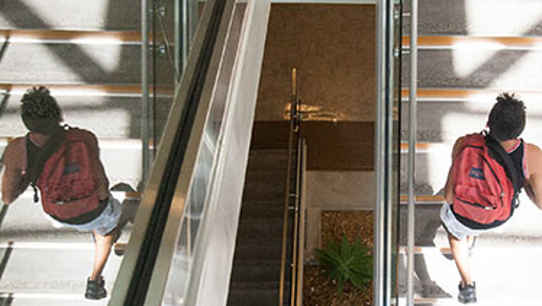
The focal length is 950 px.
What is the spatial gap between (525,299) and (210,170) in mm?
2477

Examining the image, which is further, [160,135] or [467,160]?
[467,160]

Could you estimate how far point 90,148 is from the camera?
2.58 metres

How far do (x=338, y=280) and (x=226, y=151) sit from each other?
6915 millimetres

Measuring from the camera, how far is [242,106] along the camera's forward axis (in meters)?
3.75

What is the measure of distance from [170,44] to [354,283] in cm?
726

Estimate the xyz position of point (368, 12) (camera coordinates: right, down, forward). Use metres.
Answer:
(1.04, -1.49, 10.14)

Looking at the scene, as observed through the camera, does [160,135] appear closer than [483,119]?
Yes

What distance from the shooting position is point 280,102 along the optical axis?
1038cm

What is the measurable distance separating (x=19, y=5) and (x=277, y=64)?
25.5ft

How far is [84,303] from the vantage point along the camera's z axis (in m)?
2.34

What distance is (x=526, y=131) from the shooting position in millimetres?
4559

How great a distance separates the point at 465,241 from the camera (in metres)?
4.59

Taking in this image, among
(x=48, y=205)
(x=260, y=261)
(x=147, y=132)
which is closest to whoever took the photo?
(x=48, y=205)

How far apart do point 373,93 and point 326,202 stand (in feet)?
4.30

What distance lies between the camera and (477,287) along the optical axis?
4.60m

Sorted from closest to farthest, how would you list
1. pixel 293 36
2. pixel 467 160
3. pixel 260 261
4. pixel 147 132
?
pixel 147 132
pixel 467 160
pixel 260 261
pixel 293 36

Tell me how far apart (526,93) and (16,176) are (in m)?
3.08

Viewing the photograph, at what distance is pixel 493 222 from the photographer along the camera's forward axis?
4428mm

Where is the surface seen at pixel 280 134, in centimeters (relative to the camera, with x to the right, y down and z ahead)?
(11, -20, 1045)

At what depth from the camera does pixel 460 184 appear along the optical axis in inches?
173

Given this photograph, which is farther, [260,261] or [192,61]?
[260,261]

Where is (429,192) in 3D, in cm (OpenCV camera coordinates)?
(81, 20, 483)
